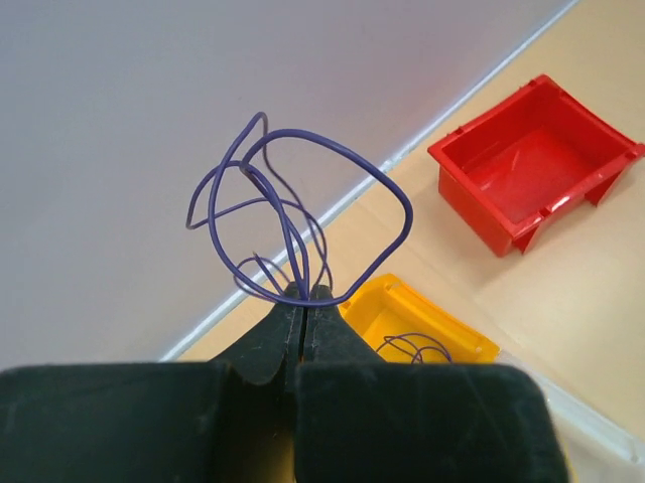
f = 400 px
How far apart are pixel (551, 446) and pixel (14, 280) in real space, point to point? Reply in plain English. The estimated distance from pixel (14, 280) to pixel (551, 446) is 326 millimeters.
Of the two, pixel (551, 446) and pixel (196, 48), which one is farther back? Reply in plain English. Comparing pixel (551, 446) with pixel (196, 48), the object at greater depth is pixel (196, 48).
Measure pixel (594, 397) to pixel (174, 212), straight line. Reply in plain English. The 3D distance between pixel (594, 397) and pixel (174, 212) comes to 381 millimeters.
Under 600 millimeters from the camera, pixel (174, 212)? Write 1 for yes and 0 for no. 1
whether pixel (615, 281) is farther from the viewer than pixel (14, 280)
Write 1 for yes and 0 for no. 1
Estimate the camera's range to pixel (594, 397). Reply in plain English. From the lens, pixel (594, 397) is about 329 millimeters away.
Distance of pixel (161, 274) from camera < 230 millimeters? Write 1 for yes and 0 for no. 0
